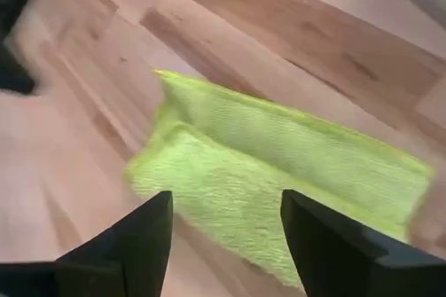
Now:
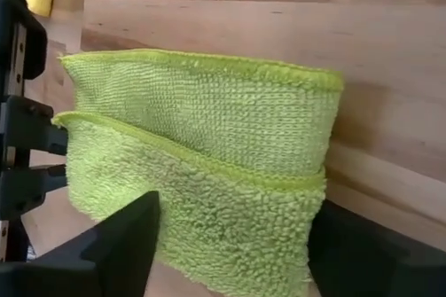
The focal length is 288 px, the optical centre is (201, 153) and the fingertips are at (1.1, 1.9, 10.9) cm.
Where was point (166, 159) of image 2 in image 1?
[285, 185]
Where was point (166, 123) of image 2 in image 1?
[286, 161]
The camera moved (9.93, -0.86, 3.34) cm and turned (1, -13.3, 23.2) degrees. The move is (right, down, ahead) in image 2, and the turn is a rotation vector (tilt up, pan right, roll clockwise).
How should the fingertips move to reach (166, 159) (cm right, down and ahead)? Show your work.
In image 1: (285, 185)
Lens distortion: small
Corrected for the turn = (285, 185) rotated by (-1, 13.3, -23.2) degrees = (370, 140)
Disparity in x = 370 - 166 = 204 px
Pixels from centre = 370 - 201 = 169 px
Depth = (focal length * move right - pixels from centre * move ahead) / disparity = (288 * 9.93 - 169 * 3.34) / 204 = (2859.84 - 564.46) / 204 = 2295.38 / 204 = 11.3 cm
Right of the camera = (x - centre x) * depth / focal length = (166 - 201) * 11.3 / 288 = -1.4 cm
Down from the camera = (y - centre y) * depth / focal length = (159 - 153) * 11.3 / 288 = 0.2 cm
Offset = (right, down, depth) - fingertips = (-1.4, 0.2, 11.3) - (1.1, 1.9, 10.9) = (-2.5, -1.7, 0.4) cm
Is that point where the fingertips would close? maybe
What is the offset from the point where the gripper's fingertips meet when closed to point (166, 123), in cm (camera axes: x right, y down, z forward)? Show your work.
In image 1: (286, 161)
Lens distortion: small
Corrected for the turn = (286, 161) rotated by (-1, 13.3, -23.2) degrees = (360, 115)
Disparity in x = 360 - 166 = 194 px
Pixels from centre = 360 - 201 = 159 px
Depth = (focal length * move right - pixels from centre * move ahead) / disparity = (288 * 9.93 - 159 * 3.34) / 194 = (2859.84 - 531.06) / 194 = 2328.78 / 194 = 12.0 cm
Right of the camera = (x - centre x) * depth / focal length = (166 - 201) * 12.0 / 288 = -1.5 cm
Down from the camera = (y - centre y) * depth / focal length = (123 - 153) * 12.0 / 288 = -1.2 cm
Offset = (right, down, depth) - fingertips = (-1.5, -1.2, 12.0) - (1.1, 1.9, 10.9) = (-2.6, -3.1, 1.1) cm
Is that point where the fingertips would close? no
